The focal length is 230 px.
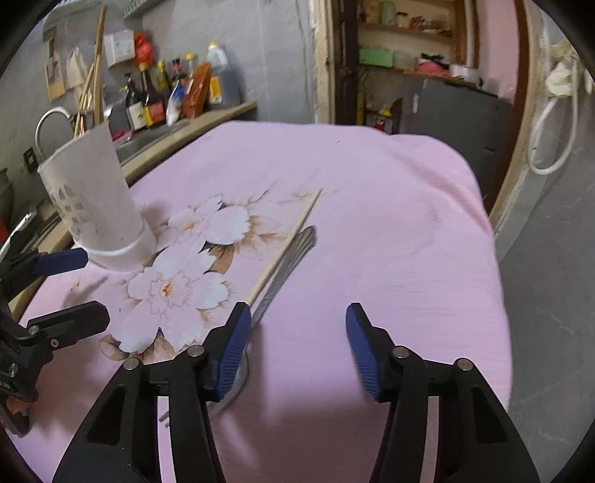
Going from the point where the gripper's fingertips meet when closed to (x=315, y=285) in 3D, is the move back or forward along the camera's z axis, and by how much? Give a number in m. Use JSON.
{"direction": "forward", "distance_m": 0.023}

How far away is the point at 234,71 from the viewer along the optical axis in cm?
55.3

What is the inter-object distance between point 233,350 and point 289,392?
0.04 m

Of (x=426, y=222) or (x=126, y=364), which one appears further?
(x=426, y=222)

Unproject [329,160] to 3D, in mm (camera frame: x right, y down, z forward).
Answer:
(43, -110, 271)

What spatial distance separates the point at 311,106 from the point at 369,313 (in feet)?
2.30

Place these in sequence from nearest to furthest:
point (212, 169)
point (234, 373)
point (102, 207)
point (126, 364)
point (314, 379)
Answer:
point (126, 364) < point (234, 373) < point (314, 379) < point (102, 207) < point (212, 169)

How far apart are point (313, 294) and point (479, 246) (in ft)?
0.52

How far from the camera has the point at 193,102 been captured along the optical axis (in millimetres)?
567

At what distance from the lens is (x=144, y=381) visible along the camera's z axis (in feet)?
0.19

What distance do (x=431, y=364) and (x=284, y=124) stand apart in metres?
0.43

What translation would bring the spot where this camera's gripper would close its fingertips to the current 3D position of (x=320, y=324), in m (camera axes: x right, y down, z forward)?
(0.014, 0.010, 0.002)

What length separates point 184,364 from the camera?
66mm

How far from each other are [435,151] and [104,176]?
0.38 m

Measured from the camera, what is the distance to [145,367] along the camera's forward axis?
65 millimetres

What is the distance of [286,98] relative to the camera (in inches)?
24.73

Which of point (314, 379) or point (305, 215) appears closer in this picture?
point (314, 379)

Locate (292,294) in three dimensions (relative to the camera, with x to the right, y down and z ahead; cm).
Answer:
(-0.2, 3.0, 15.0)

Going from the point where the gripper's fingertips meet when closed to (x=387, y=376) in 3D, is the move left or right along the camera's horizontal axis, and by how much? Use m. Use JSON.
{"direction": "right", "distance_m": 0.031}

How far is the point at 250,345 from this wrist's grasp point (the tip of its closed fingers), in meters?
0.04

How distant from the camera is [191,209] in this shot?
22.3 cm

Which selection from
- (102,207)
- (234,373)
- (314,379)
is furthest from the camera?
(102,207)

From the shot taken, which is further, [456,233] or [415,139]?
[415,139]

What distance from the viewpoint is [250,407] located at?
0.10m

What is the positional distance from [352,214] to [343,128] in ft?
0.74

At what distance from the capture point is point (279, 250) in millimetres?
178

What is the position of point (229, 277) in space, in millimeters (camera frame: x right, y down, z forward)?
(-48, 21, 163)
